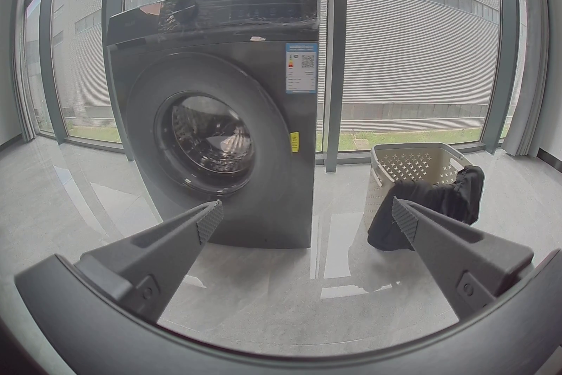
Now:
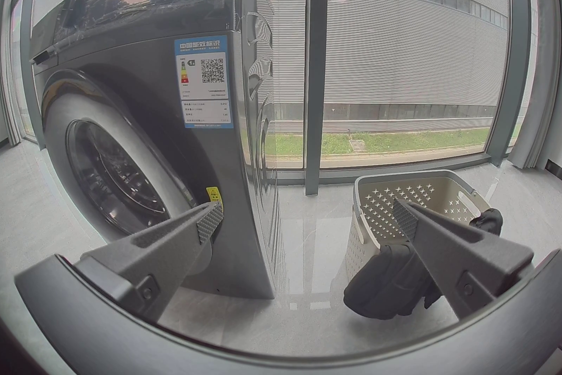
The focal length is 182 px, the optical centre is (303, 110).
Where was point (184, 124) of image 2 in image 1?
[285, 91]
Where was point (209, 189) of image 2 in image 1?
[292, 135]
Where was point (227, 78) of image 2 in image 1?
[315, 65]
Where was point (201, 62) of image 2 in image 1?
[302, 56]
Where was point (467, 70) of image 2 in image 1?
[460, 68]
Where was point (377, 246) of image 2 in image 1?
[393, 181]
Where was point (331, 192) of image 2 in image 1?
[347, 170]
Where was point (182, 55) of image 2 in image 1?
[290, 52]
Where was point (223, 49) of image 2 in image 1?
[314, 50]
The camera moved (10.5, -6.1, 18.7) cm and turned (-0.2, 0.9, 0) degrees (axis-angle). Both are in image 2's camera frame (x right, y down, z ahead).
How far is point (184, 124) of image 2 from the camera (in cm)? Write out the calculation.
Same point in image 1: (285, 91)
Lens distortion: too large to triangulate
Depth by eye ≈ 20.5 cm
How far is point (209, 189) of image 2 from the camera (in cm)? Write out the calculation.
Same point in image 1: (292, 135)
Lens distortion: too large to triangulate
Depth by eye ≈ 23.7 cm
